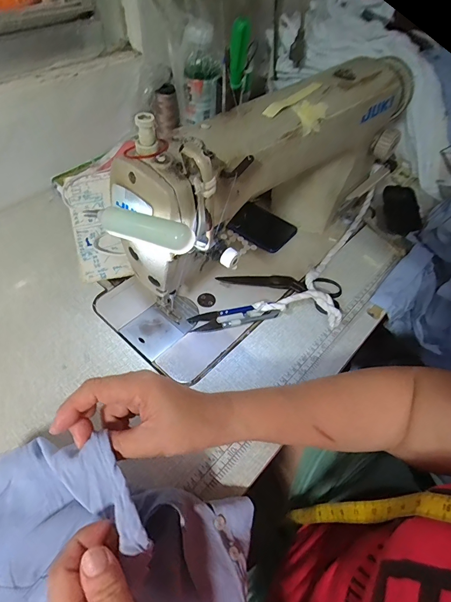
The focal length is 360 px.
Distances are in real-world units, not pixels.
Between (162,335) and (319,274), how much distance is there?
0.787 feet

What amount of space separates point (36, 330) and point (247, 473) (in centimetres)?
29.7

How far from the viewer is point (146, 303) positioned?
47.8cm

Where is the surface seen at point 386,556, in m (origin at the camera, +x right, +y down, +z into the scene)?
(0.121, 0.192, 0.270)

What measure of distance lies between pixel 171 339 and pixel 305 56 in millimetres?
617

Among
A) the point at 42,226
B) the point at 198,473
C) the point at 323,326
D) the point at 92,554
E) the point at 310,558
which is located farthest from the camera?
the point at 42,226

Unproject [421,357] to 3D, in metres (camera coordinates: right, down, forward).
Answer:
(0.307, 0.088, 0.565)

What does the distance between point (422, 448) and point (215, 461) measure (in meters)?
0.20

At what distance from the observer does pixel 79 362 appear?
0.42 m

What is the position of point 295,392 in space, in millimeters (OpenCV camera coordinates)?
(63, 82, 323)

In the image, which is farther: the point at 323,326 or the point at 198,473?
the point at 323,326

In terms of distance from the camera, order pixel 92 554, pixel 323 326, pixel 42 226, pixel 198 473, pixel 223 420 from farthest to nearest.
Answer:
1. pixel 42 226
2. pixel 323 326
3. pixel 198 473
4. pixel 223 420
5. pixel 92 554

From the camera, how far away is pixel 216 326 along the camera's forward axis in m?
0.46

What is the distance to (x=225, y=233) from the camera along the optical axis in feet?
1.88

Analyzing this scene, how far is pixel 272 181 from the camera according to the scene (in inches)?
14.99

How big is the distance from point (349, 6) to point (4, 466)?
0.93 metres

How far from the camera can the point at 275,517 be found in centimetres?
52.7

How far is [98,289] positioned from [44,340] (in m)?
0.09

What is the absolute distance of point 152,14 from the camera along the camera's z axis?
1.821 ft

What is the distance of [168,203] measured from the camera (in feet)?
0.95

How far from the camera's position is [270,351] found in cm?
44.7

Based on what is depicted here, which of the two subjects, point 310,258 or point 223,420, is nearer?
point 223,420

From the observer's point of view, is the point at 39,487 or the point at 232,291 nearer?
the point at 39,487
